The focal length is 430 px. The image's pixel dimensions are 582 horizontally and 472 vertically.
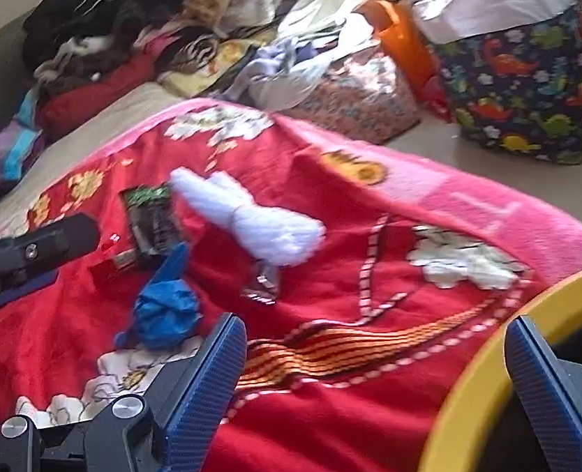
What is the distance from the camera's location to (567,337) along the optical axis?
0.183 m

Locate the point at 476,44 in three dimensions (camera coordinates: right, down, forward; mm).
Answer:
(463, -497, 947)

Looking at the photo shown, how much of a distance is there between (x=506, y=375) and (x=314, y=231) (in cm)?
17.4

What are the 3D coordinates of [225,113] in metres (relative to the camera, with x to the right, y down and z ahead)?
(-0.117, -0.206, 0.707)

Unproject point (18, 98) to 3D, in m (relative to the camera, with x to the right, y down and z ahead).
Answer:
(-1.202, -0.546, 1.496)

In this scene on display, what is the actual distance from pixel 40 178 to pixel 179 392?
124.0 centimetres

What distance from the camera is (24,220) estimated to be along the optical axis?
615mm

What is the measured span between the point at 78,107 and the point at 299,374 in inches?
60.92

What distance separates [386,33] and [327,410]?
1.506 m

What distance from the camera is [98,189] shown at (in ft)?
2.073

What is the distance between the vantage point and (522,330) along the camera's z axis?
0.322 ft

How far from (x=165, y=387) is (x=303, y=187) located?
277 millimetres

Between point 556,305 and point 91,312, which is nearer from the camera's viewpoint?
point 556,305

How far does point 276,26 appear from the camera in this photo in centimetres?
168.0

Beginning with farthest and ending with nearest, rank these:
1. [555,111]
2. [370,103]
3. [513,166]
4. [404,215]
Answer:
[370,103]
[513,166]
[555,111]
[404,215]

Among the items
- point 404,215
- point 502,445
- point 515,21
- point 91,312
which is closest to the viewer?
point 502,445

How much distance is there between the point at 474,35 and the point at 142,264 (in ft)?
3.187

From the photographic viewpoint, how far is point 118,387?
0.896 ft

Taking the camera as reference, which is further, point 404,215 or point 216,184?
point 216,184

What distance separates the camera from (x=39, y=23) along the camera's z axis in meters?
1.517

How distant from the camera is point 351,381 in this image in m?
0.232

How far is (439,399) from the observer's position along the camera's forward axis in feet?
0.678

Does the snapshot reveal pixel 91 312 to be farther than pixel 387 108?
No
